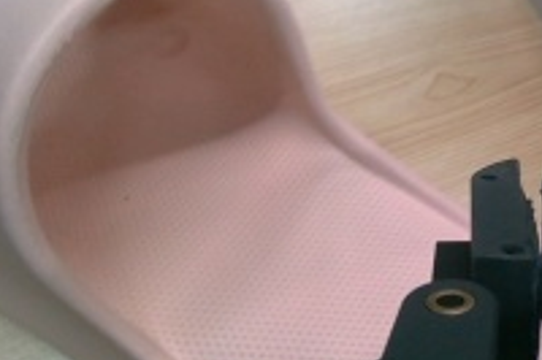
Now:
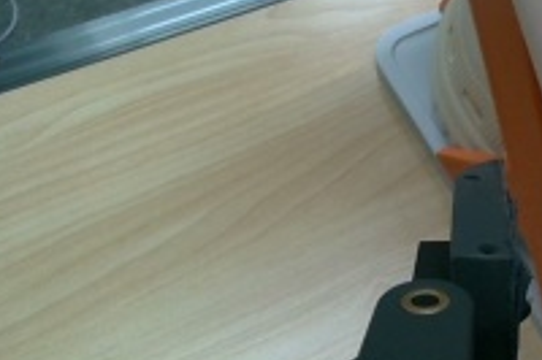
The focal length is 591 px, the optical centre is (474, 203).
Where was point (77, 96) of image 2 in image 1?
out of view
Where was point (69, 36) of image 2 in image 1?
out of view
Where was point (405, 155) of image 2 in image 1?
out of view
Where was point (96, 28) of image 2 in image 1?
out of view
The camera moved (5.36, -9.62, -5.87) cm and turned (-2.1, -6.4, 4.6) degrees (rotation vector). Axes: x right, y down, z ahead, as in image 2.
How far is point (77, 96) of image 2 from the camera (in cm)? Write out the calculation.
Match in image 1: out of view, so can't triangulate
Depth by eye ≈ 31.3 cm
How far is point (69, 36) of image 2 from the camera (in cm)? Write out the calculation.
Match in image 1: out of view, so can't triangulate
Depth by eye ≈ 109.1 cm
